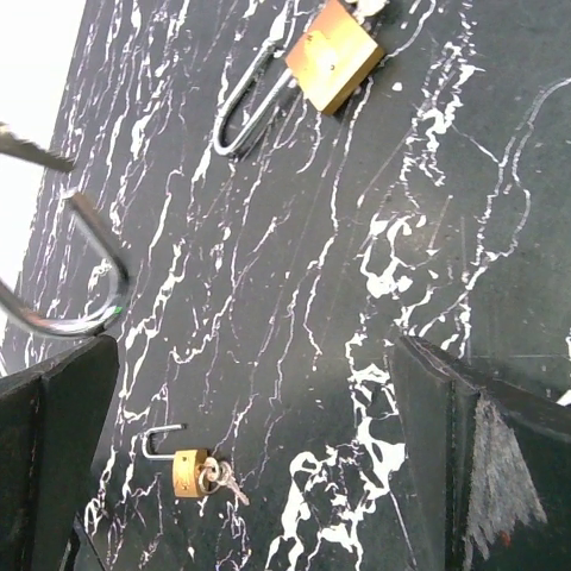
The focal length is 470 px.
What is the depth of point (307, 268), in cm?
27.1
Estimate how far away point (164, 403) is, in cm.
35.8
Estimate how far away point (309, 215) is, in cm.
27.4
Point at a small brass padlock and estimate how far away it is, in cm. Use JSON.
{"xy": [334, 54], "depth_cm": 25.5}
